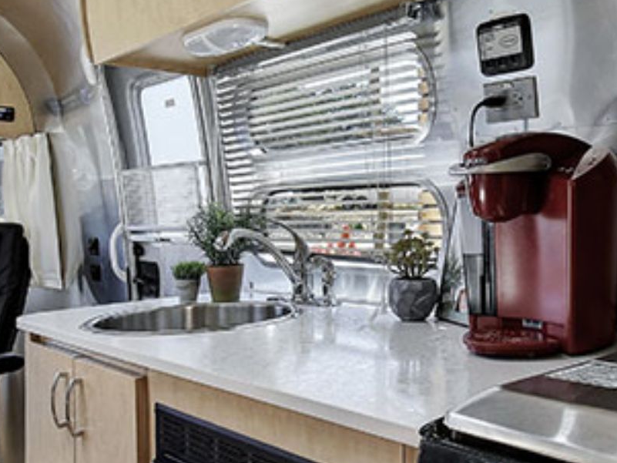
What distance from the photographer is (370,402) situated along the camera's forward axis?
965mm

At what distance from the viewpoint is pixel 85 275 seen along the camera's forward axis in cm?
359

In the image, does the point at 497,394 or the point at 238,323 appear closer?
the point at 497,394

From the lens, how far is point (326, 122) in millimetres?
2061

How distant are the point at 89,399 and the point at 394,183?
2.83 ft

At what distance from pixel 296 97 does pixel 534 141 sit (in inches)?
43.2

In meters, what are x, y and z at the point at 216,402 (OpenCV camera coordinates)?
(-0.15, 0.29, 1.26)

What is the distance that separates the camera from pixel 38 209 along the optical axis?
148 inches

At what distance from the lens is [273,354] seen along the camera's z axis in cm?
135

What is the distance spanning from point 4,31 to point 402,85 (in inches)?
101

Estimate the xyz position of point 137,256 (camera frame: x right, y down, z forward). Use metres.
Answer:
(-0.67, 0.11, 3.07)

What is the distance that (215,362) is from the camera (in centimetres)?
129

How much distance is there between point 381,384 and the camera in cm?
106

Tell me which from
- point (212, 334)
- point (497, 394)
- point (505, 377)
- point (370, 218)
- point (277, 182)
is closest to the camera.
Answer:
point (497, 394)

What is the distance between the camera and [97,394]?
62.1 inches

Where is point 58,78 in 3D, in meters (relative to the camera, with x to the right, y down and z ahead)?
(-1.11, -0.69, 3.59)

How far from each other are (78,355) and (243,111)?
100 cm

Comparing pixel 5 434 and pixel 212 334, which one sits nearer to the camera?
pixel 212 334

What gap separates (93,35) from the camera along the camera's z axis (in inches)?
90.2

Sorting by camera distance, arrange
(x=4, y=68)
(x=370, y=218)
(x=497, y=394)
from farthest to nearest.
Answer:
(x=4, y=68), (x=370, y=218), (x=497, y=394)

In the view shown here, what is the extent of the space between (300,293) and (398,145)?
50 centimetres

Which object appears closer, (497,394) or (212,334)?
(497,394)

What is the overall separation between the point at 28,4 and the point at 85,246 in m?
1.06
